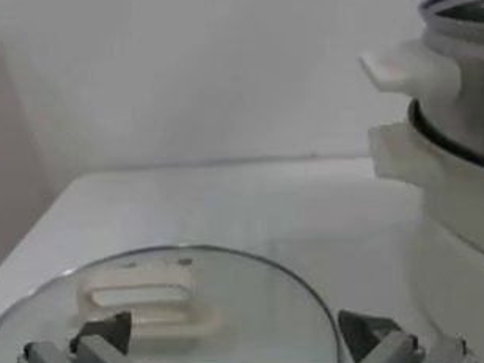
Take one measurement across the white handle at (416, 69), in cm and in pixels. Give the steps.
Physical size ≈ 5.7 cm
Endpoints: (363, 67), (459, 72)
Size in pixels = √((459 - 363)² + (72 - 67)²) = 96 px
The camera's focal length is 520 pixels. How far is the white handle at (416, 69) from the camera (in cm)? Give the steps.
Depth = focal length × physical size / size in pixels = 520 × 5.7 / 96 = 30.9 cm
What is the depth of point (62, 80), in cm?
68.7
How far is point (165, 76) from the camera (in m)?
0.669
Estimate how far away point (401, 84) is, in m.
0.291
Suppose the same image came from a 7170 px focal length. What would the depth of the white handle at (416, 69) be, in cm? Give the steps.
Depth = focal length × physical size / size in pixels = 7170 × 5.7 / 96 = 425.7 cm
